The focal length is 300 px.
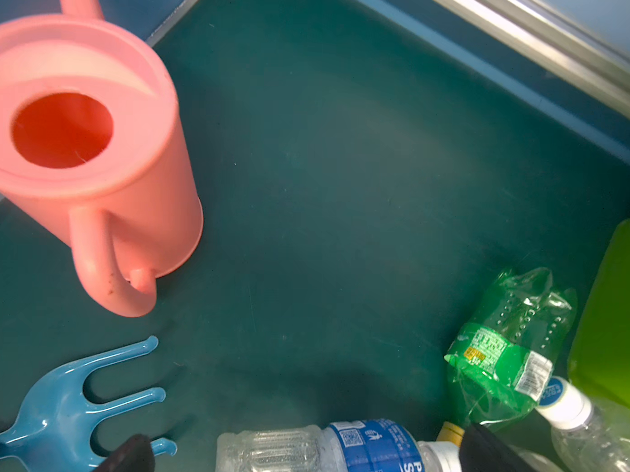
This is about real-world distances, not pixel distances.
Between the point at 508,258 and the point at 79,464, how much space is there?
1.263 feet

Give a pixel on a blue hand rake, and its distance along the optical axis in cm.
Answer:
(70, 421), 17.6 cm

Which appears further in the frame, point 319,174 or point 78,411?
point 319,174

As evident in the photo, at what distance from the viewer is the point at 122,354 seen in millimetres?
200

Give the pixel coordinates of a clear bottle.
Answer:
[371,464]

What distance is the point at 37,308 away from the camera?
0.200m

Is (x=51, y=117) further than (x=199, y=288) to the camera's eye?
No

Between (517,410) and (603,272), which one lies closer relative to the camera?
(517,410)

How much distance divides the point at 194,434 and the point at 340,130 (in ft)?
0.922

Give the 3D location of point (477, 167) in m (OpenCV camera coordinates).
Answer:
(0.174, -0.067, 0.347)

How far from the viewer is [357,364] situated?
238mm

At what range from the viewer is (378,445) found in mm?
171

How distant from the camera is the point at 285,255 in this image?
0.258m

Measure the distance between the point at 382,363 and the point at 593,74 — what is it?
1.061 ft

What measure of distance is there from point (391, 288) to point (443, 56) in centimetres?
28.6

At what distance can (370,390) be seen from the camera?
0.766 ft

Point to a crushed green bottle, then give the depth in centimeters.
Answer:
[503,355], 23.3 centimeters

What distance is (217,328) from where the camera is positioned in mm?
223

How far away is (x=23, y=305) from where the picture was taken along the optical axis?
0.199 meters

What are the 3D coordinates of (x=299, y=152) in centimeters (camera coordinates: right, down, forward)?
(-1.7, -7.2, 30.0)
